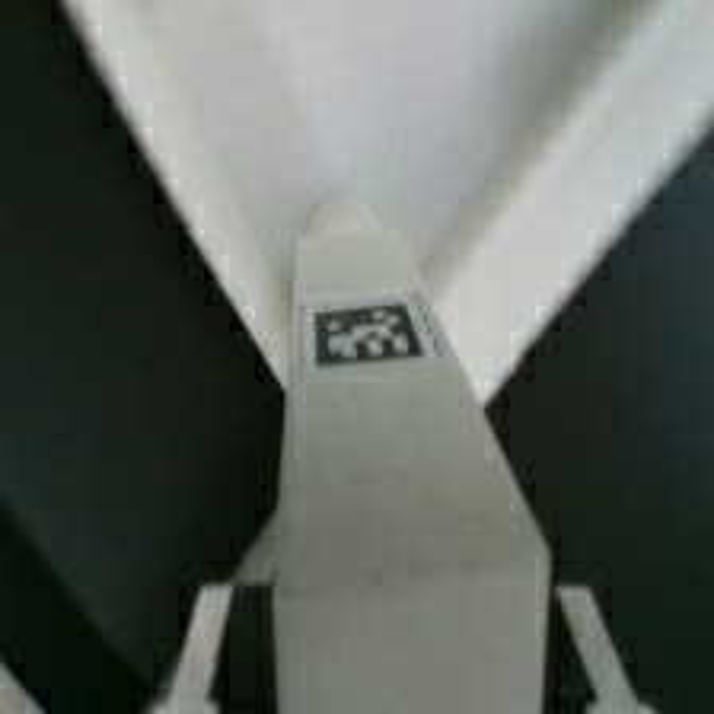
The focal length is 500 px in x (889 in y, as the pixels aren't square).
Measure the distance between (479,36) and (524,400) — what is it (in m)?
0.082

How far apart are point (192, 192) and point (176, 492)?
0.080 metres

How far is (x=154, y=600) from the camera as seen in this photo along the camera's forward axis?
8.14 inches

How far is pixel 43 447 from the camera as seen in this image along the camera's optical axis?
19.0 centimetres

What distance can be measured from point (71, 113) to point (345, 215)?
0.093 m

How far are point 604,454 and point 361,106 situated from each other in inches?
5.13

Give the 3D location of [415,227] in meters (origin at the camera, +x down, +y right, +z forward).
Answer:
(-0.025, 0.020, 0.183)

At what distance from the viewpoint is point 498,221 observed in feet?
0.523

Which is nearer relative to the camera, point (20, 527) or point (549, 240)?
point (549, 240)

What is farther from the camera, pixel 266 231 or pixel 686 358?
pixel 686 358

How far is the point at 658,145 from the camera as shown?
6.22 inches

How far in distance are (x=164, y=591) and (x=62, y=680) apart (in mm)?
49

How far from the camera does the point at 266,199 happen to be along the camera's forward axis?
0.176 meters

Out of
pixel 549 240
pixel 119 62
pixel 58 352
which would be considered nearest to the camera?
pixel 119 62

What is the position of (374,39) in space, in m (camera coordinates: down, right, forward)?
(-0.059, 0.004, 0.169)

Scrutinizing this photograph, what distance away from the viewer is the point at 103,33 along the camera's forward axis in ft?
0.454

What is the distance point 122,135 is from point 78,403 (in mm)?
60

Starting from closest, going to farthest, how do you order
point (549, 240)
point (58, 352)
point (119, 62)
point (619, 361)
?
point (119, 62)
point (549, 240)
point (58, 352)
point (619, 361)

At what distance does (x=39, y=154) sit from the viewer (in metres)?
0.169

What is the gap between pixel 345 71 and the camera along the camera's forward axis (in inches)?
6.70

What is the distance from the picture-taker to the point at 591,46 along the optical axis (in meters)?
0.170

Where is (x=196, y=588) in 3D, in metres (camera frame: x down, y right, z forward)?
(0.055, -0.068, 0.207)

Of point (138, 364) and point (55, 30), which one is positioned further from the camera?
point (138, 364)
